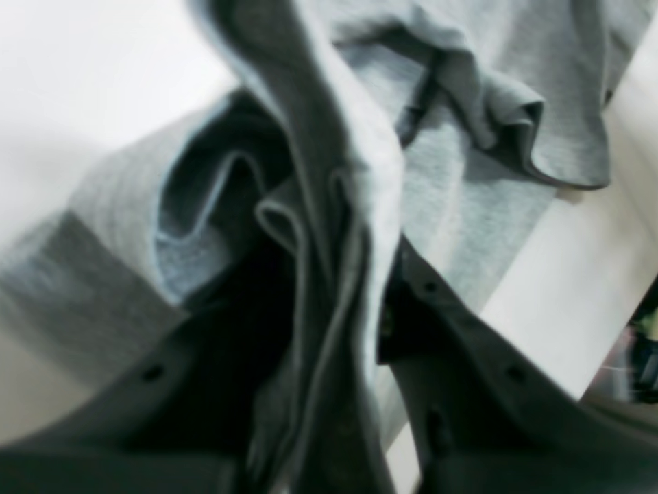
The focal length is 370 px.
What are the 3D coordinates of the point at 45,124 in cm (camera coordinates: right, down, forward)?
(-10.8, -4.6, 14.4)

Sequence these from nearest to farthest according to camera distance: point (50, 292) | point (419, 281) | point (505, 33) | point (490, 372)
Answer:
point (490, 372) < point (419, 281) < point (50, 292) < point (505, 33)

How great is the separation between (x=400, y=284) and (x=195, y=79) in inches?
5.04

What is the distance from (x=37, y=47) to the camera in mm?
142

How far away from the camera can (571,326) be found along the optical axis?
0.219m

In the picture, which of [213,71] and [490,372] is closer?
[490,372]

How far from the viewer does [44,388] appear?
0.479ft

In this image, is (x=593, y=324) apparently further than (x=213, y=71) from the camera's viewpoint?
Yes

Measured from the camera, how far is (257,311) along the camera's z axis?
8.0cm

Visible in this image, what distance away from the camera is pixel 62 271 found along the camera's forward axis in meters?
0.141

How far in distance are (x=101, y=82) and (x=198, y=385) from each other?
0.141 metres

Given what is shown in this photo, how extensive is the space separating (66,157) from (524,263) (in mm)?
226

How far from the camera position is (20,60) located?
14.1 cm

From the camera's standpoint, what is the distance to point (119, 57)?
150mm

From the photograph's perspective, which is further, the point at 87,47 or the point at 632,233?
the point at 632,233

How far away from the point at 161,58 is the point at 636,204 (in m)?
0.279

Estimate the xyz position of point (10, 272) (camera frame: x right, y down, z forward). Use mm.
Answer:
(-120, 10, 142)

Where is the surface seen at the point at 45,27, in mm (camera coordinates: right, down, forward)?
(-107, -83, 143)

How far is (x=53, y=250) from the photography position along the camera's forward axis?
14.3 cm

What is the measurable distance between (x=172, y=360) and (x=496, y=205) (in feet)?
0.558

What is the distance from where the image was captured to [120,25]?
15.1 cm

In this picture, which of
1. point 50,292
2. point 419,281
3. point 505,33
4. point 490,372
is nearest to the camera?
point 490,372

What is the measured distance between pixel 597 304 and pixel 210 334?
0.244 meters
